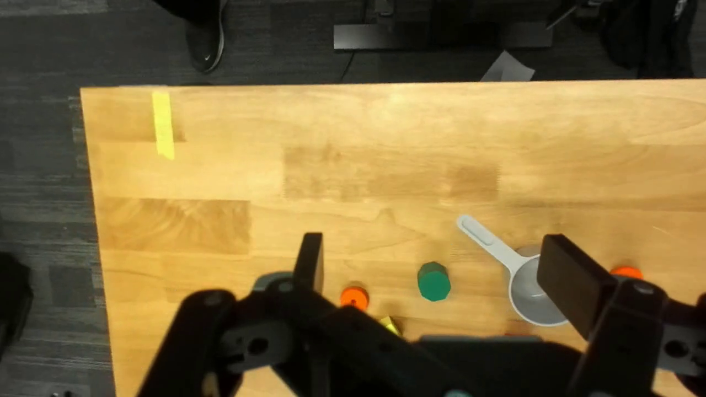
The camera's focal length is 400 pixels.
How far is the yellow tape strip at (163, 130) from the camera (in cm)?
51.5
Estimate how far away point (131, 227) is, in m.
0.567
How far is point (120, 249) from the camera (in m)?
0.576
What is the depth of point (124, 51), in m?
1.295
